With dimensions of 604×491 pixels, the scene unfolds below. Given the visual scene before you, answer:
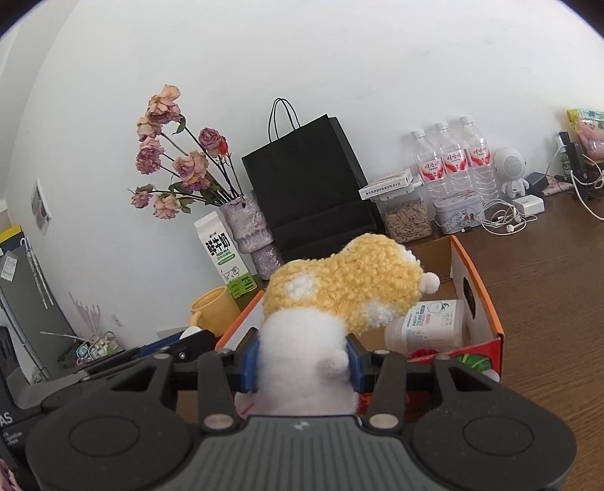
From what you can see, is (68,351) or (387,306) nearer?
(387,306)

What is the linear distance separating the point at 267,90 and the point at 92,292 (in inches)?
63.12

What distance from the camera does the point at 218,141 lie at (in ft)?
1.814

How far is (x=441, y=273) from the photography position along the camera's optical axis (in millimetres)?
376

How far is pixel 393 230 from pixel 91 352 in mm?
1802

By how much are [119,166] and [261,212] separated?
0.730 metres

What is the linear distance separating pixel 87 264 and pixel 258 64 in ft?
4.784

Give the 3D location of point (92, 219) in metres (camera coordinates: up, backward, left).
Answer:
(0.271, -1.114, 1.067)

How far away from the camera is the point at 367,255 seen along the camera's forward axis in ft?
0.470

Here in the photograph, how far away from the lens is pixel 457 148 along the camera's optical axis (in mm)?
514

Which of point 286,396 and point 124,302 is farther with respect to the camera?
point 124,302

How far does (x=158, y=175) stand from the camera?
2.814ft

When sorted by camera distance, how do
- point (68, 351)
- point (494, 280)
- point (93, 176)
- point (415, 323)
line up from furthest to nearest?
point (68, 351) > point (93, 176) > point (494, 280) > point (415, 323)

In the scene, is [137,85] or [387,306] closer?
[387,306]

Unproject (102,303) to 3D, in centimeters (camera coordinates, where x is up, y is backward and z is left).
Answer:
(-19.0, -142.2, 124.7)

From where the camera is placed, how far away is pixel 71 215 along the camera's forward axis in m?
1.183

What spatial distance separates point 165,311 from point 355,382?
50.08 inches

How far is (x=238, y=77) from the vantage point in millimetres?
625

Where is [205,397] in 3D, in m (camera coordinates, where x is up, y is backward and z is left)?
(-0.032, -0.064, 0.025)

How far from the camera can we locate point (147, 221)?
97.1cm

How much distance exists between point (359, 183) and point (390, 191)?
8.4 centimetres

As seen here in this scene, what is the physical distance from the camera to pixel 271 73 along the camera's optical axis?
1.963 ft

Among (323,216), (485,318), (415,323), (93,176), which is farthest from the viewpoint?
(93,176)
